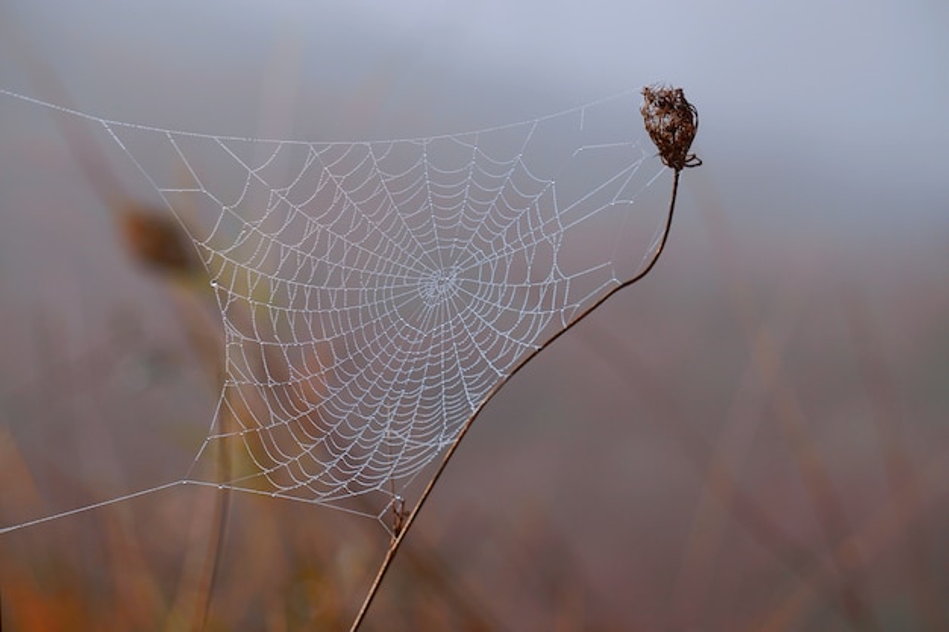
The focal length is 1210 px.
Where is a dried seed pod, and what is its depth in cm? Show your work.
Location: (670, 125)
Edge pixels: (657, 85), (684, 167)
Span in pixels = sqrt((684 - 657)^2 + (167 - 85)^2) = 86 px
True span: about 4.0 cm
Distance = focal length * true span / span in pixels = 1210 * 4.0 / 86 = 56.3 cm
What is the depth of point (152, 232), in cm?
74.6
